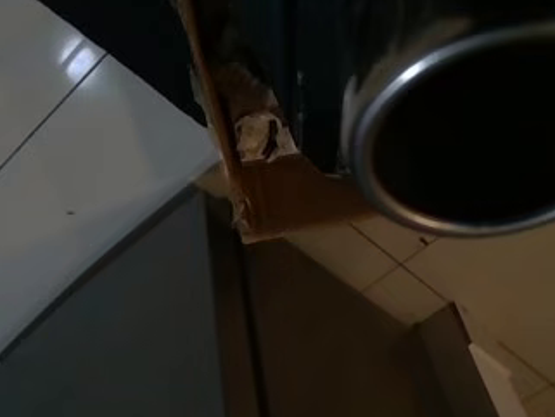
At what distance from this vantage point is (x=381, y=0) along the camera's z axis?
0.07 meters

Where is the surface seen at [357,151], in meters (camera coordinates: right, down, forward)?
(0.009, -0.006, 0.076)

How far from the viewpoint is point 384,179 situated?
0.259 ft

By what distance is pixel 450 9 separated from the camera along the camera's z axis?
0.07 meters

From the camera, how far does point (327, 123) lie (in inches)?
4.29

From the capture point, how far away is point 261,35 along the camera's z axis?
0.388 feet

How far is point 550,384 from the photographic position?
1.53 metres

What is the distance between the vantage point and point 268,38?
0.378ft

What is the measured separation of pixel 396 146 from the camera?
77 millimetres

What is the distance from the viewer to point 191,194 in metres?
0.97
